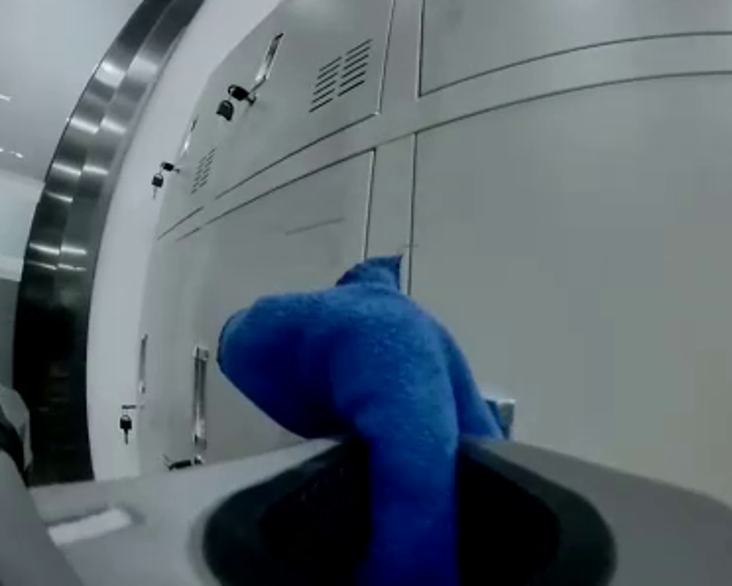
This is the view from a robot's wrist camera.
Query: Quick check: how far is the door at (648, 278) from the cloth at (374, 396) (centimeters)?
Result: roughly 11.3 centimeters
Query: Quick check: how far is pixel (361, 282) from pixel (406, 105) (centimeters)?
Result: roughly 14.1 centimeters
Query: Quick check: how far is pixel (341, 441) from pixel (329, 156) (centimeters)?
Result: roughly 19.9 centimeters
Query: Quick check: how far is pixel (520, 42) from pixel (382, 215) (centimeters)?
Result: roughly 13.8 centimeters
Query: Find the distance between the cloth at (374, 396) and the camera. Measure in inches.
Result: roughly 3.7 inches
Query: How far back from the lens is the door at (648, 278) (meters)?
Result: roughly 0.084 meters
